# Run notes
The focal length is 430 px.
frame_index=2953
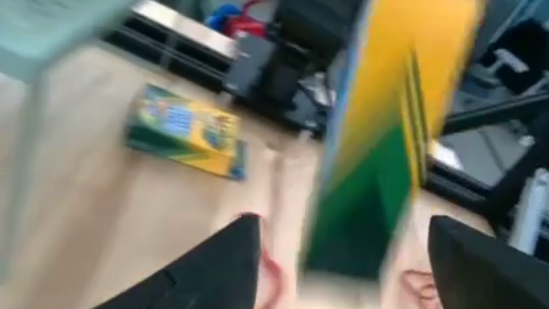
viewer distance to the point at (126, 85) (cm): 47
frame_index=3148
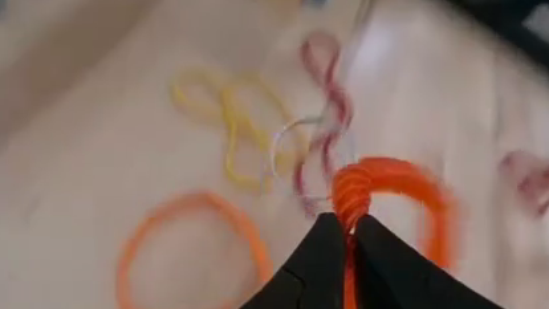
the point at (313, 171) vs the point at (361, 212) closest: point at (361, 212)
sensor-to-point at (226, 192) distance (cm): 21
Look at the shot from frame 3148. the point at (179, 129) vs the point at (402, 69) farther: point at (402, 69)
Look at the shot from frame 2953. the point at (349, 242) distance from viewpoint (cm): 10
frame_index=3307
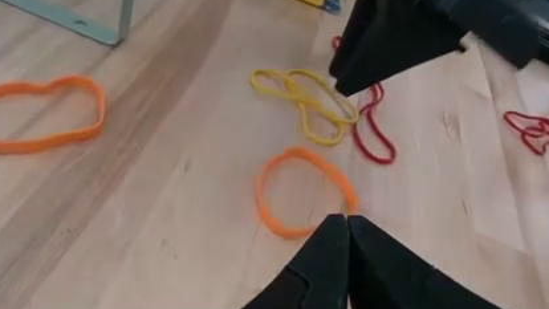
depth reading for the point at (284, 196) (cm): 24
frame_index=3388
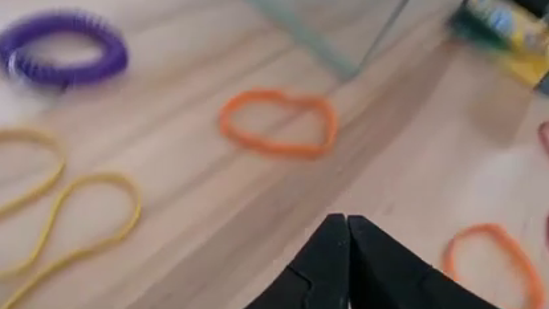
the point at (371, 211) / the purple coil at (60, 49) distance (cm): 18
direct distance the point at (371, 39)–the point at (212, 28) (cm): 13
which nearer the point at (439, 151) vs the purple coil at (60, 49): purple coil at (60, 49)
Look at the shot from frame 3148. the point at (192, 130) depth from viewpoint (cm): 22
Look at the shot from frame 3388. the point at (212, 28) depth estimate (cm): 27
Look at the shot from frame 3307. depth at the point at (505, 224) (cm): 28
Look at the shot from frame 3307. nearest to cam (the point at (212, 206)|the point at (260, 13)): point at (212, 206)
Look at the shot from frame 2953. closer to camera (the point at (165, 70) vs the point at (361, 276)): point at (361, 276)
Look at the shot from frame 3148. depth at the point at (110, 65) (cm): 22
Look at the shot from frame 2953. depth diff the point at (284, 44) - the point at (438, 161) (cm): -15
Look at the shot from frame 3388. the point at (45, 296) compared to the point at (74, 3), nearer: point at (45, 296)
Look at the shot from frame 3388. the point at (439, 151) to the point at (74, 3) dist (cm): 23
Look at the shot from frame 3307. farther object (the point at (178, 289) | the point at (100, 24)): point at (100, 24)
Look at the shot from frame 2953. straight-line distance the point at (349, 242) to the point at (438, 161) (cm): 60
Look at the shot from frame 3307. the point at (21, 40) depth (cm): 25
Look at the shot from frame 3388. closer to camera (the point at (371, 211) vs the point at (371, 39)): point at (371, 211)
